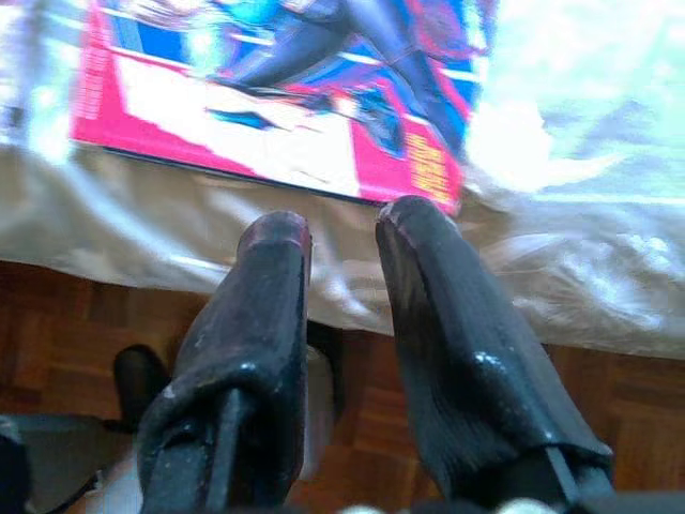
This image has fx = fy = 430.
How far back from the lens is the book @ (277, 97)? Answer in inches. 9.4 in
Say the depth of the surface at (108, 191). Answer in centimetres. 25.5 cm
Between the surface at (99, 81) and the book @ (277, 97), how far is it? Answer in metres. 0.101 m
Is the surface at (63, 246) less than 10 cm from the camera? No
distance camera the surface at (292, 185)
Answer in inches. 9.6 in
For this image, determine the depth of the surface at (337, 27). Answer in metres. 0.236 m
